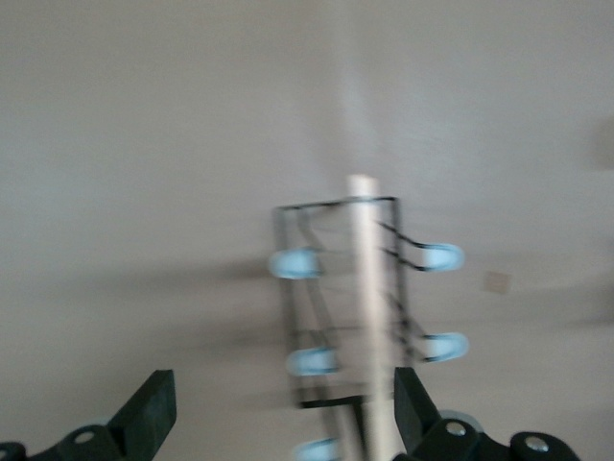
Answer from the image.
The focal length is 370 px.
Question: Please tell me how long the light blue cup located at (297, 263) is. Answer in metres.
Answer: 0.053

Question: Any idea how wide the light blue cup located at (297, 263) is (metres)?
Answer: 0.033

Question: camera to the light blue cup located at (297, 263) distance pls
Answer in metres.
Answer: 0.416

